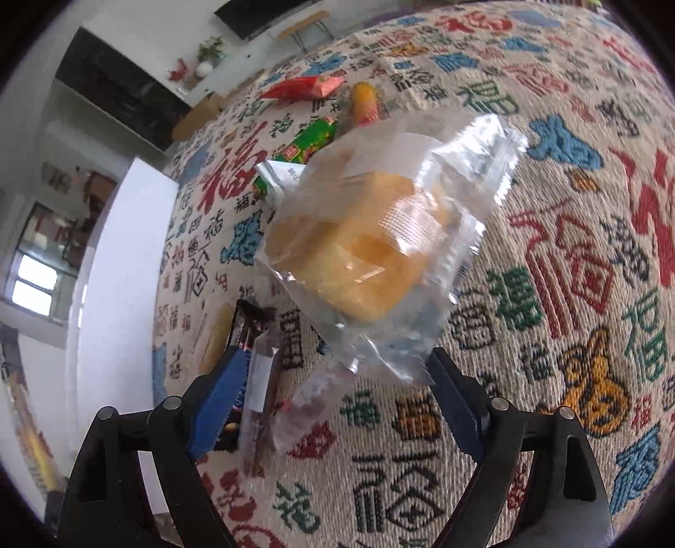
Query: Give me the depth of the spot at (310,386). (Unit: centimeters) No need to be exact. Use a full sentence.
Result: Measured from the camera, the spot at (310,386) is 15 cm away.
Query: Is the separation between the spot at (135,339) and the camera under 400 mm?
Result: yes
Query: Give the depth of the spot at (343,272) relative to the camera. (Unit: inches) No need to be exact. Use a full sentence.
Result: Seen from the camera, the spot at (343,272) lies at a depth of 4 in.
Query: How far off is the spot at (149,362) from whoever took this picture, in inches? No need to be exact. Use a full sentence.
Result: From where the picture was taken, the spot at (149,362) is about 10 in away.
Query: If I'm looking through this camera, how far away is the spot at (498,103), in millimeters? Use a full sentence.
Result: From the viewpoint of this photo, the spot at (498,103) is 148 mm away.
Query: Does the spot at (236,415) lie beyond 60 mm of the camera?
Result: yes
